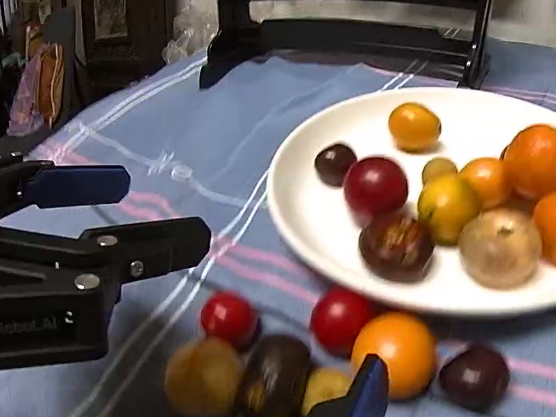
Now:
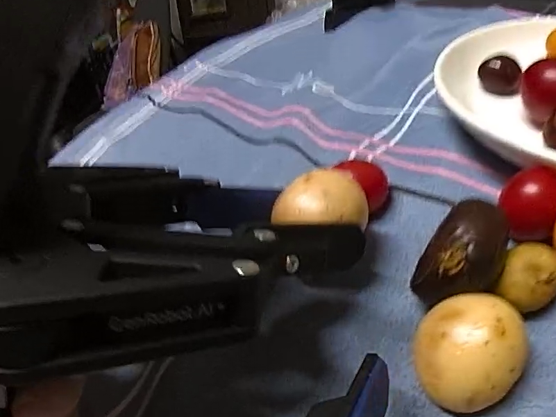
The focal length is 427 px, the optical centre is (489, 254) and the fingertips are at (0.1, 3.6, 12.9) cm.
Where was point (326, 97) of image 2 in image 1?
[183, 183]
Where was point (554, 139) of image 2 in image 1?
[366, 251]
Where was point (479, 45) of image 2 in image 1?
[319, 132]
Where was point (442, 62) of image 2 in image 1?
[279, 157]
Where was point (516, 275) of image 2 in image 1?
[313, 401]
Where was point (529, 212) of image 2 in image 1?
[333, 334]
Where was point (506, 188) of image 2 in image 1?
[316, 306]
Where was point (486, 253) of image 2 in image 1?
[284, 388]
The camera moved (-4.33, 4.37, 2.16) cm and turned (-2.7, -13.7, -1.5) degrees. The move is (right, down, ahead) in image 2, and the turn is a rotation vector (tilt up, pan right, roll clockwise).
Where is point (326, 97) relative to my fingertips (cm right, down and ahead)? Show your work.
Match in image 1: (183, 183)
Lens distortion: large, but it has little effect on this depth
With the camera's turn undone = (183, 183) rotated by (2.7, 13.7, 1.5) degrees = (317, 166)
Shift in y = 166 − 97 = 69 px
Pixels from centre = 166 − 254 = -88 px
Depth = (focal length × move down − pixels from centre × move ahead) ÷ shift = (427 × 4.37 − (-88) × 2.16) ÷ 69 = (1865.99 − (-190.08)) ÷ 69 = 2056.07 ÷ 69 = 29.8 cm
Right of the camera ≈ -12.7 cm
Down from the camera ≈ -12.2 cm
Offset = (right, down, depth) − fingertips = (-12.7, -12.2, 29.8) − (0.1, 3.6, 12.9) = (-12.8, -15.8, 16.9) cm
Between the fingers? no
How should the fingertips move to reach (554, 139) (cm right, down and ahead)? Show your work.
Match in image 1: (366, 251)
Lens distortion: small
With the camera's turn undone = (366, 251) rotated by (2.7, 13.7, 1.5) degrees = (472, 229)
Shift in y = 229 − 139 = 90 px
Pixels from centre = 229 − 254 = -25 px
Depth = (focal length × move down − pixels from centre × move ahead) ÷ shift = (427 × 4.37 − (-25) × 2.16) ÷ 90 = (1865.99 − (-54)) ÷ 90 = 1919.99 ÷ 90 = 21.3 cm
Right of the camera ≈ 3.3 cm
Down from the camera ≈ -5.9 cm
Offset = (right, down, depth) − fingertips = (3.3, -5.9, 21.3) − (0.1, 3.6, 12.9) = (3.2, -9.5, 8.4) cm
Between the fingers? no
